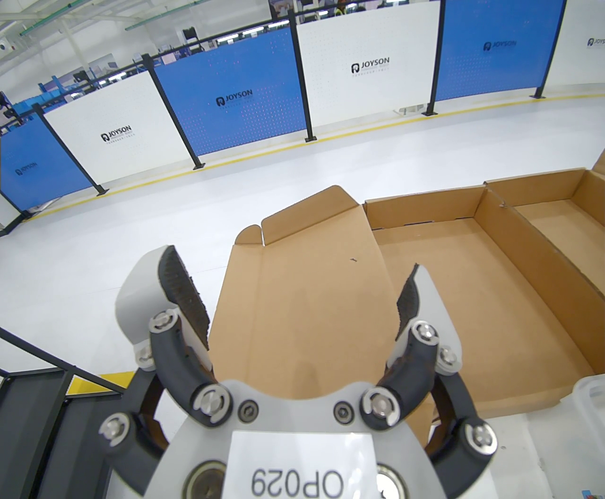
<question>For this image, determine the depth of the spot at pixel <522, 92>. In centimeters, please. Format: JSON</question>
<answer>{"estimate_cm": 228.0}</answer>
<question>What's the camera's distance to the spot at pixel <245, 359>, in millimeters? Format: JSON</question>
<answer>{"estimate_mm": 289}</answer>
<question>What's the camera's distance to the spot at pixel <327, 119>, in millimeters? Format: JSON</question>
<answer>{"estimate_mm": 2533}</answer>
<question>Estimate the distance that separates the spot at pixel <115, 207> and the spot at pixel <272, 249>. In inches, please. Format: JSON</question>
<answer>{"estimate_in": 112.7}</answer>
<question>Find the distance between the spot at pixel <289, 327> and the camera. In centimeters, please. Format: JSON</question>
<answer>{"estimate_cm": 30.3}</answer>
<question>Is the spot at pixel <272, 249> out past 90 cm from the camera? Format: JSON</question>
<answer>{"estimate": false}</answer>
